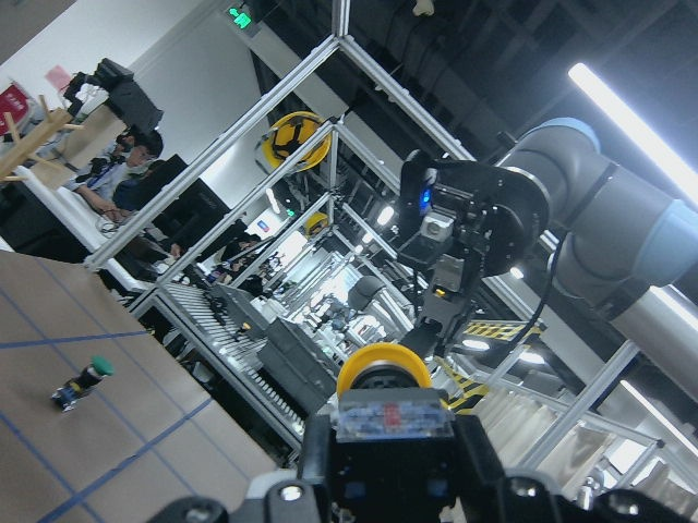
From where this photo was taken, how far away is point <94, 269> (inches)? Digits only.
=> 50.2
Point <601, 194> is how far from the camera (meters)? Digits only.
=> 0.464
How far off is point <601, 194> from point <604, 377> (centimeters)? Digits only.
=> 100.0
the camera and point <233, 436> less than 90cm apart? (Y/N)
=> N
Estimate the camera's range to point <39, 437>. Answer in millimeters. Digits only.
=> 613
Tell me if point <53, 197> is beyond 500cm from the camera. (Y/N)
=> N
